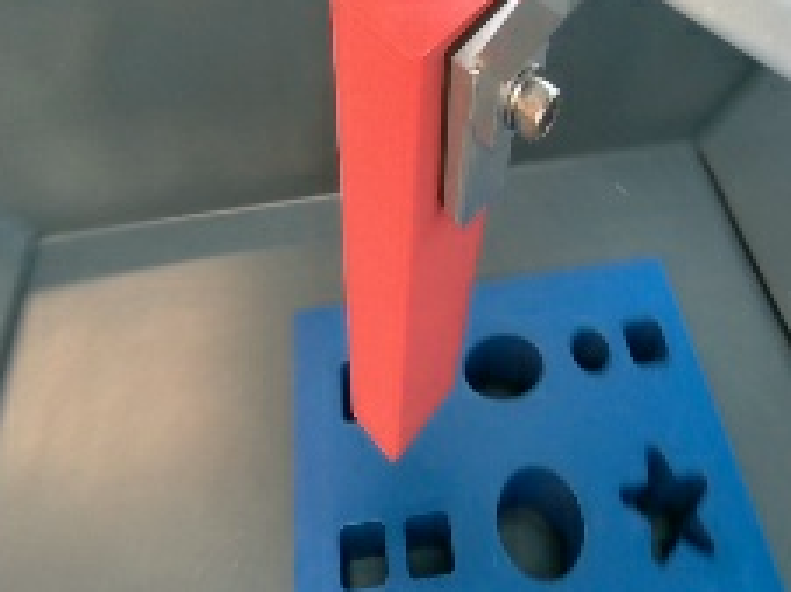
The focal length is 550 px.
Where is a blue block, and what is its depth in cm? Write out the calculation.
Pixel: (575, 523)
Endpoints: (295, 485), (740, 485)
Apparent span = 740 - 295 = 445 px
True span ≈ 22.6 cm
Depth = focal length · true span / apparent span = 550 · 22.6 / 445 = 27.9 cm
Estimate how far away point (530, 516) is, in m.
0.31
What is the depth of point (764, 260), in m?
0.38
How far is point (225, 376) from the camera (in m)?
0.36
